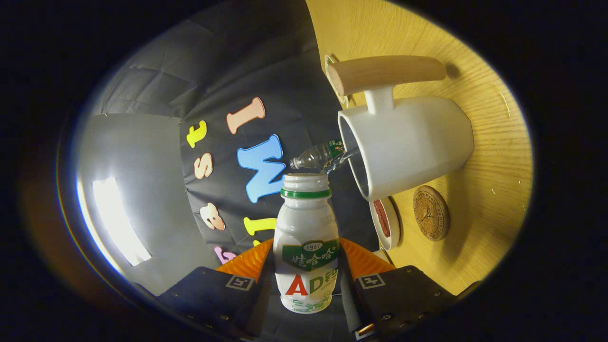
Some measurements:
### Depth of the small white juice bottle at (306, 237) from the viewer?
around 0.095m

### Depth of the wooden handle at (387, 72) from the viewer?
around 0.042m

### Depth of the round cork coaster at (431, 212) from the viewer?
around 0.112m

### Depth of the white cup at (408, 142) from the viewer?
around 0.061m

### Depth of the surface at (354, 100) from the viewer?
around 0.324m

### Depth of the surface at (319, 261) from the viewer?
around 0.096m

